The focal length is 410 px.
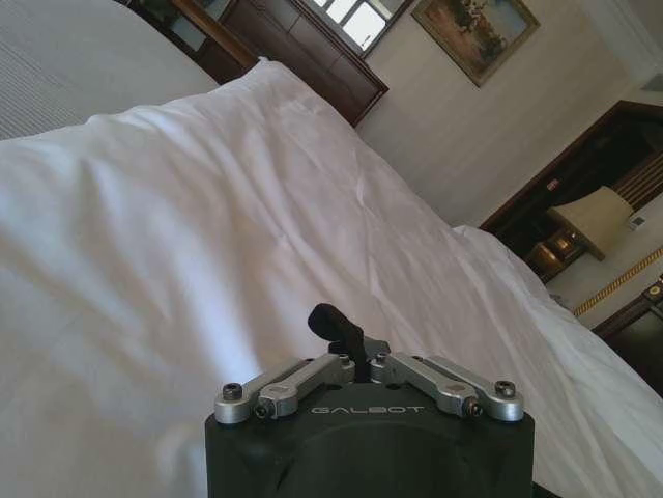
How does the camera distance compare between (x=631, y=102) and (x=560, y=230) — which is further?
(x=631, y=102)

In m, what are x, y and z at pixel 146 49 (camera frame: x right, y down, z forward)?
(-0.505, -0.553, 1.089)

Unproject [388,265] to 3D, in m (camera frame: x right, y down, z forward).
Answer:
(0.071, 0.013, 0.532)

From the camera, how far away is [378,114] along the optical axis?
334.8 centimetres

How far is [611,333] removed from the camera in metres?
2.109

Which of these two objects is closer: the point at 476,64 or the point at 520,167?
the point at 476,64

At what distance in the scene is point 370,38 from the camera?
10.113 feet

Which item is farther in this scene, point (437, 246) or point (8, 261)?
point (437, 246)

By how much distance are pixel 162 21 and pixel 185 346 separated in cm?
352.1

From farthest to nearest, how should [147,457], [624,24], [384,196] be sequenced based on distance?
1. [624,24]
2. [384,196]
3. [147,457]

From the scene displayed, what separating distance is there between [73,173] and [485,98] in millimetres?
3583

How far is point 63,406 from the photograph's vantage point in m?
0.150

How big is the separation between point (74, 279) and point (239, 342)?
0.294ft

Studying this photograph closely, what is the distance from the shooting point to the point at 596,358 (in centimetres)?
108.8

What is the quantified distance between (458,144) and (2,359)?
3.651m

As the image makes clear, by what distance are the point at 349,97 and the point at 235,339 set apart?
2885 mm

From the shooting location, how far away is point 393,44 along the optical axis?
3.128 meters

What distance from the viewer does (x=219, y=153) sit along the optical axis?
0.414 metres

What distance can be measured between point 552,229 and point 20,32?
12.382 feet

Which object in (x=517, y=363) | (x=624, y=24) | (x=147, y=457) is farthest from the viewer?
(x=624, y=24)

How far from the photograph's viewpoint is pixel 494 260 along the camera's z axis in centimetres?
157.5

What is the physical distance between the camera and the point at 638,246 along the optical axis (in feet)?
7.730

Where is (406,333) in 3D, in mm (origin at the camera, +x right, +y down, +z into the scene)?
(69, 74, 387)
